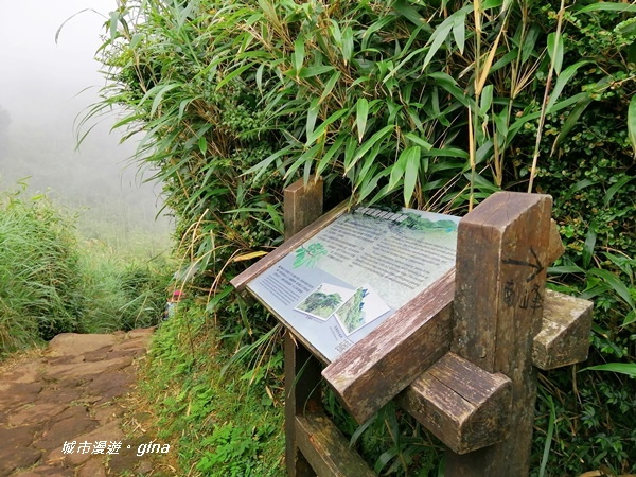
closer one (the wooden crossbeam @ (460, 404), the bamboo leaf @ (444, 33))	The wooden crossbeam.
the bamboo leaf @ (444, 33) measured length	22 centimetres.
